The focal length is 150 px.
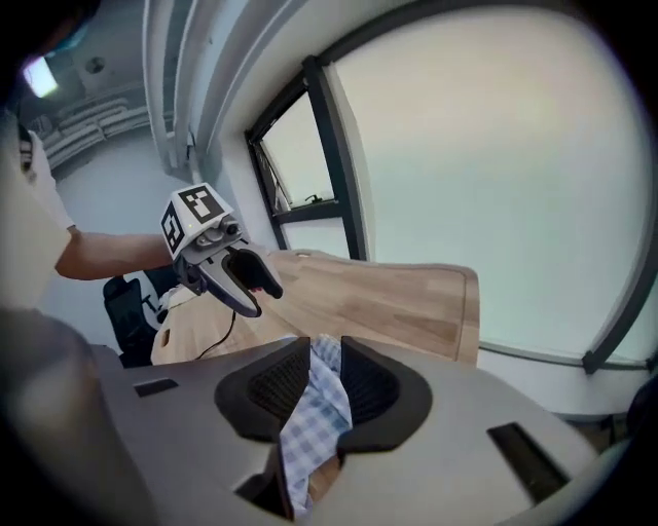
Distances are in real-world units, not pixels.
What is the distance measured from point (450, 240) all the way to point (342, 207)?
58.4cm

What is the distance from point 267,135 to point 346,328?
1.582m

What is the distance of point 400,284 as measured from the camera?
38.2 cm

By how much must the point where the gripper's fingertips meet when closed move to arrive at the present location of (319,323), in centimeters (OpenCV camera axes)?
(-0.9, 8.7, 22.7)

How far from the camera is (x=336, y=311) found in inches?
13.92

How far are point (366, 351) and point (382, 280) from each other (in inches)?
14.26

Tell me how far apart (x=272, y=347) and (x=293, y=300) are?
1.185 feet

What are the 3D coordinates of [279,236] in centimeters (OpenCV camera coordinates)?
(-48.0, -24.2, 153.9)

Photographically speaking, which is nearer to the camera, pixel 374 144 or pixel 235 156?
pixel 374 144

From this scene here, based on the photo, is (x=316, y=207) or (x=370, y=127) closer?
(x=370, y=127)

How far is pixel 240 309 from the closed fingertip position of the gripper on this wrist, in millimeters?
120

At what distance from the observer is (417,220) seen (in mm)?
699

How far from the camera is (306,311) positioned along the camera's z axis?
1.238ft

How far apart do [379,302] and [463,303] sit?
0.185m

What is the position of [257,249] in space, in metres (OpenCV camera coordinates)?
(-0.112, -0.019, 0.242)

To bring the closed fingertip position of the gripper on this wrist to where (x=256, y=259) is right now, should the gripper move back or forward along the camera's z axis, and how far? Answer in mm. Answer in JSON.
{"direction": "forward", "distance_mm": 120}

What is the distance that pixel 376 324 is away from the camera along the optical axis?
290mm

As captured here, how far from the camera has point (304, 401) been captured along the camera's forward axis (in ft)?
0.571

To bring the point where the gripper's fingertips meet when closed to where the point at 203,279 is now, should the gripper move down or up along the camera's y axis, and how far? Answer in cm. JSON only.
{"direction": "up", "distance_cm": 2.8}

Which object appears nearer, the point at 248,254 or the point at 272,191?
the point at 248,254

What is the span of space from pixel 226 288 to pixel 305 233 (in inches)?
45.33

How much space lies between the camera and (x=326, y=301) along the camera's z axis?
0.397m

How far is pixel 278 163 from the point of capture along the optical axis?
4.136 feet

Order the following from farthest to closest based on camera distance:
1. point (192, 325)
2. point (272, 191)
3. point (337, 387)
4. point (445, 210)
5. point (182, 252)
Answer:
point (272, 191), point (445, 210), point (192, 325), point (337, 387), point (182, 252)

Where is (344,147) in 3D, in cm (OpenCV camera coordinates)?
(9.8, -59.4, 70.8)

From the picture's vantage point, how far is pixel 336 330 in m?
0.302

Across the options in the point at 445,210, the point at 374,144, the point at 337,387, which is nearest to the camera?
the point at 337,387
